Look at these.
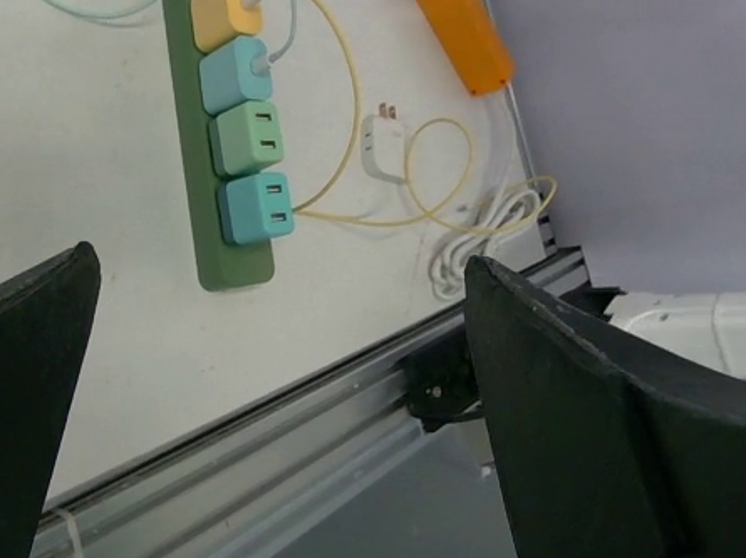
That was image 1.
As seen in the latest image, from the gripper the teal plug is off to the left.
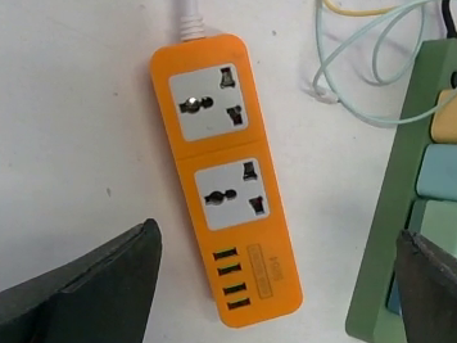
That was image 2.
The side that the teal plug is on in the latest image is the right.
